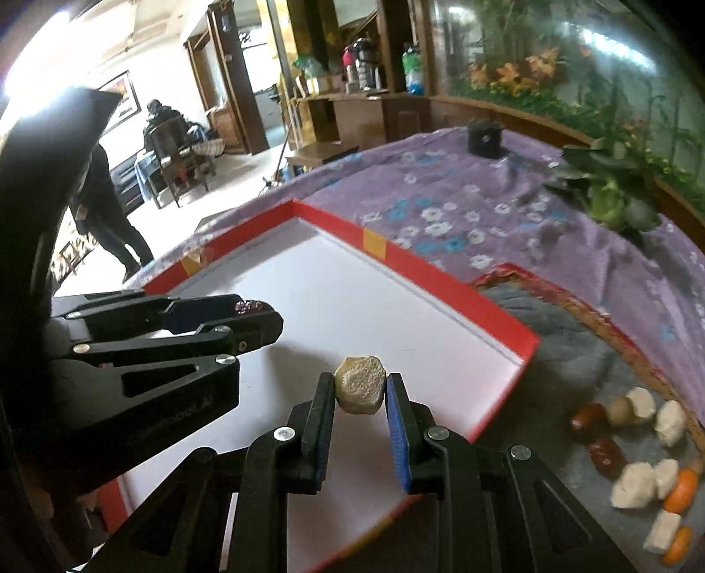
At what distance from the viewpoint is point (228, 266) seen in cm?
24.1

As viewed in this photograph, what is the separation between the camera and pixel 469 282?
189 millimetres

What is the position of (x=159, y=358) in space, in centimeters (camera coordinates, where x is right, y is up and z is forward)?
(-6.9, -1.6, 7.6)

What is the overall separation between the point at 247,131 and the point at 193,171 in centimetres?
88.6

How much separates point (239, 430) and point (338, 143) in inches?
62.37

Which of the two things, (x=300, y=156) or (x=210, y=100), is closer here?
(x=300, y=156)

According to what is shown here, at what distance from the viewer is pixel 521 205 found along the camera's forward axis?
0.853 ft

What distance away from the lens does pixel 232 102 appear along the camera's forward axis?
243.6cm

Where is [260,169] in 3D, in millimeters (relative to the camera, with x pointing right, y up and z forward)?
(-1035, 1569, 2532)

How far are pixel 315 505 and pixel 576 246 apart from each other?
1.038ft

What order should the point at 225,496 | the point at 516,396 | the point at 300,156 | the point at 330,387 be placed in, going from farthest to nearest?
the point at 300,156 → the point at 516,396 → the point at 330,387 → the point at 225,496

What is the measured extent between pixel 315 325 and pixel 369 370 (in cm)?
7.1

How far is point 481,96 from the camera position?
0.85m

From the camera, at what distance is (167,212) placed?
236.5 cm

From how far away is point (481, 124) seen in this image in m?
0.33

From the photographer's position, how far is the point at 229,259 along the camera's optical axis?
24.7cm

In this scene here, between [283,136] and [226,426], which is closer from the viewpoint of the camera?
[226,426]
